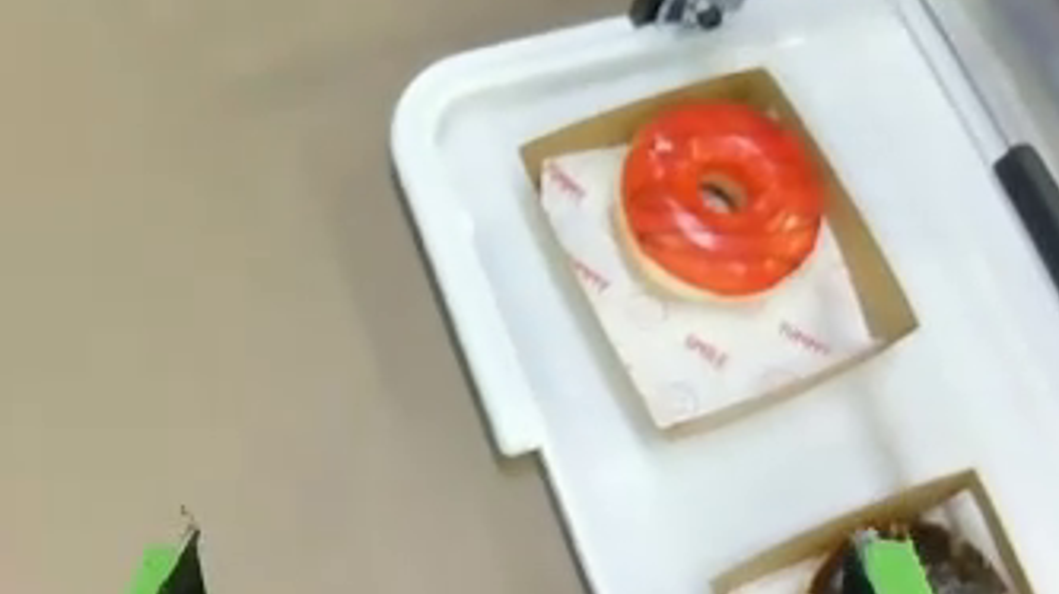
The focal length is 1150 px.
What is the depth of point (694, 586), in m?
0.441
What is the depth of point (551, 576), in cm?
44.7
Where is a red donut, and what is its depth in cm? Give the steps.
Position in the image: (723, 192)
Endpoints: (621, 200), (822, 200)
Span in pixels = 822 - 621 = 201 px
Physical span ≈ 8.8 cm
Distance from the camera = focal length × physical span / span in pixels = 1150 × 8.8 / 201 = 50.3 cm
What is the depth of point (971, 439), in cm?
47.8
